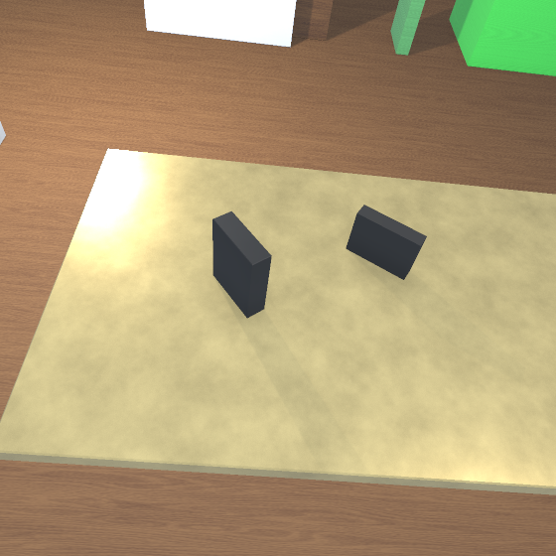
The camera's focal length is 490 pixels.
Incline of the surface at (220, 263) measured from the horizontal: 90°
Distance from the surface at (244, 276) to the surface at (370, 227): 220mm
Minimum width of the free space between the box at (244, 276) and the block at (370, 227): 180mm
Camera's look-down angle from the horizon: 52°
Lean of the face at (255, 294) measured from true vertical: 0°
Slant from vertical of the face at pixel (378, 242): 0°
